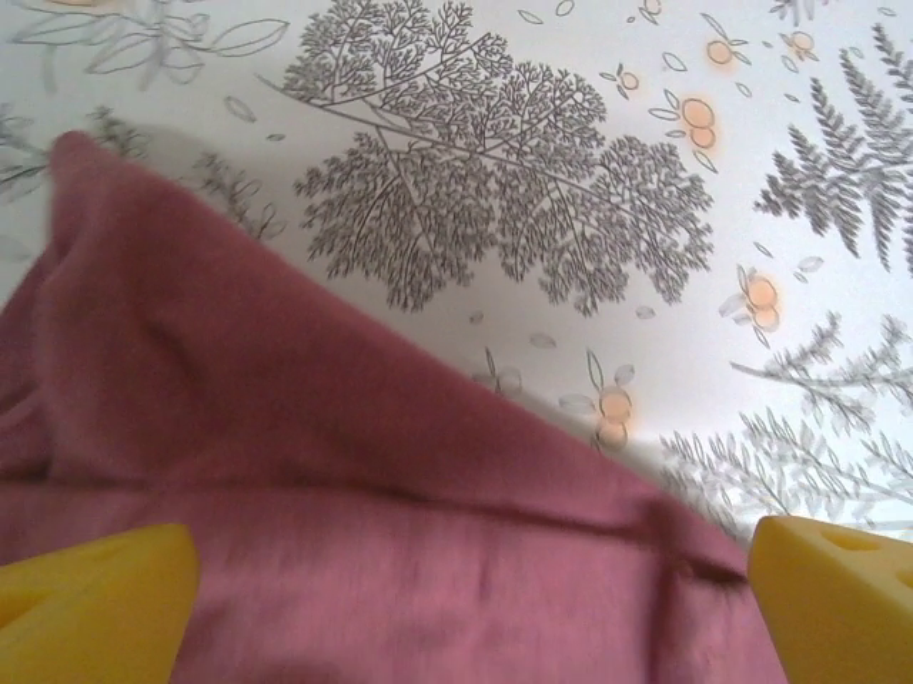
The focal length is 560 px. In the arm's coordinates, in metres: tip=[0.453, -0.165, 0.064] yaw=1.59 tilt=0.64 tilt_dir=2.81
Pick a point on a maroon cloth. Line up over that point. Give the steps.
Maroon cloth: pixel (394, 526)
Where the gripper would land: (429, 512)
Gap right in the picture ≈ -0.008 m
Gap up in the picture ≈ -0.003 m
Picture right, in the arm's axes = (cos(yaw), sin(yaw)) = (cos(1.59), sin(1.59)) = (-0.019, 1.000)
Picture up, in the arm's axes = (-sin(yaw), cos(yaw)) = (-1.000, -0.019)
Move = gap right * picture right + gap up * picture up = -0.008 * (-0.019, 1.000) + (-0.003) * (-1.000, -0.019) = (0.003, -0.008) m
Target = tip + move = (0.453, -0.165) + (0.003, -0.008) = (0.456, -0.173) m
Distance to move = sqrt(0.003^2 + (-0.008)^2) = 0.009 m
Lined up before moving (within 0.02 m)? 0.009 < 0.02, so yes
